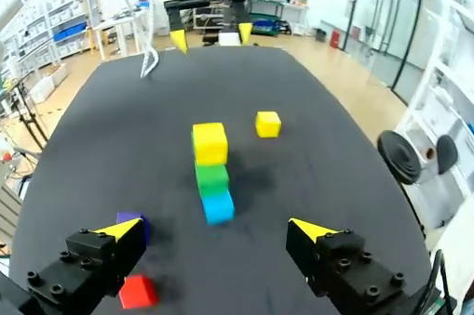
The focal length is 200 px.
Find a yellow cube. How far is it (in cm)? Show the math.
Position in the image: (209, 138)
Endpoints: (208, 124), (212, 164)
Apparent span = √((212 − 208)² + (164 − 124)²) = 40 px
Real span ≈ 4.1 cm
Distance = focal length × real span ÷ apparent span = 200 × 4.1 ÷ 40 = 20.5 cm
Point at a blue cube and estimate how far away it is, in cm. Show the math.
Position in the image: (218, 205)
Endpoints: (205, 211), (233, 204)
Apparent span = √((233 − 205)² + (211 − 204)²) = 29 px
Real span ≈ 3.1 cm
Distance = focal length × real span ÷ apparent span = 200 × 3.1 ÷ 29 = 21.4 cm
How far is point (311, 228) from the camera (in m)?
0.08
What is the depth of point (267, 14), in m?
3.38
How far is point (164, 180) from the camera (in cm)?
25.7
